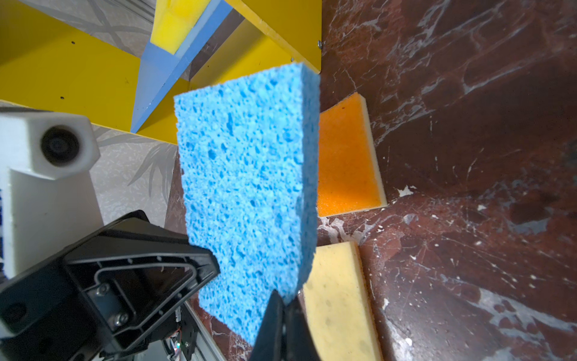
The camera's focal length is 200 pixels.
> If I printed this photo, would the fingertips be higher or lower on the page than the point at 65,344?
higher
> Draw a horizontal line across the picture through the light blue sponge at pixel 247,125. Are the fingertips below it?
yes
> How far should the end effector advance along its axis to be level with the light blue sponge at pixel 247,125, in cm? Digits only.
2.2
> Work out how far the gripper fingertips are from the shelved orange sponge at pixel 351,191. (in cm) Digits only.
14.0
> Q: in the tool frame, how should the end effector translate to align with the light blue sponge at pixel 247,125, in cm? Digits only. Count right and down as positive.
[-1.2, -6.9]
